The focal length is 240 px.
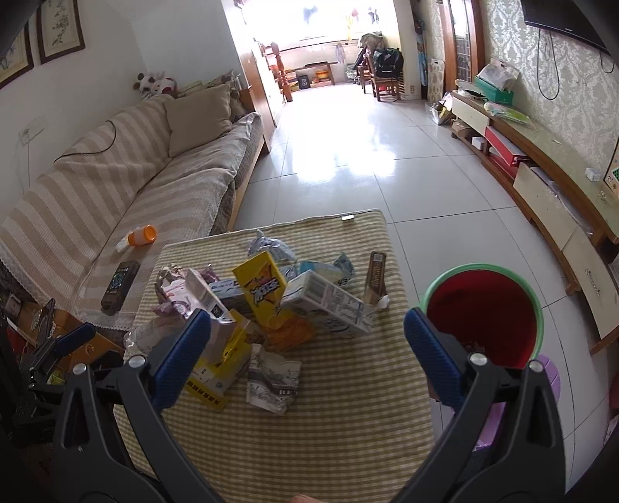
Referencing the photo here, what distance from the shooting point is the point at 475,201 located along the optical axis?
103.9cm

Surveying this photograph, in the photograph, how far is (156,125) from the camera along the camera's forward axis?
1.172m

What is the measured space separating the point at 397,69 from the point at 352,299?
2962 millimetres

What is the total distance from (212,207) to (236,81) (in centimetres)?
122.7

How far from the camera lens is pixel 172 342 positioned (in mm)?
79

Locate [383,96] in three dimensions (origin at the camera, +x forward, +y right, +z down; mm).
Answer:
(2570, 978, -1903)

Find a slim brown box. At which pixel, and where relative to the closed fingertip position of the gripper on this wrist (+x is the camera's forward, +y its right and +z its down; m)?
(376,277), offset (0.187, 0.093, 0.011)

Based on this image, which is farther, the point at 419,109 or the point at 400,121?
the point at 419,109

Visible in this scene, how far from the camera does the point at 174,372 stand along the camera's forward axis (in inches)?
2.77

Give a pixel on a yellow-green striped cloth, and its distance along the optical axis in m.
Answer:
(329,426), 0.232 m

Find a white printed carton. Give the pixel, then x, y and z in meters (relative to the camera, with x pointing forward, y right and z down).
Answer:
[329,306], at (0.263, 0.024, 0.072)

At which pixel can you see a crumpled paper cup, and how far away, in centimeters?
(273, 383), 26.7 centimeters

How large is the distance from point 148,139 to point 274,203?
914 mm

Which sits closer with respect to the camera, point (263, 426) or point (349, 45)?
point (263, 426)

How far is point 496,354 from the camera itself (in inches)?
13.79

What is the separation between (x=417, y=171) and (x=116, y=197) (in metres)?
1.683

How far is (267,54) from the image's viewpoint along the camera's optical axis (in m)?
2.668

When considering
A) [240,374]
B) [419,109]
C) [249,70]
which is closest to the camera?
[240,374]

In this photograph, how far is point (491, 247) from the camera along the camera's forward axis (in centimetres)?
83.5

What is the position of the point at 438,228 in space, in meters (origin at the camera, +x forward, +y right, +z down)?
(0.981, 0.599, -0.067)

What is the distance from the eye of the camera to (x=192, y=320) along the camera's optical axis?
95mm
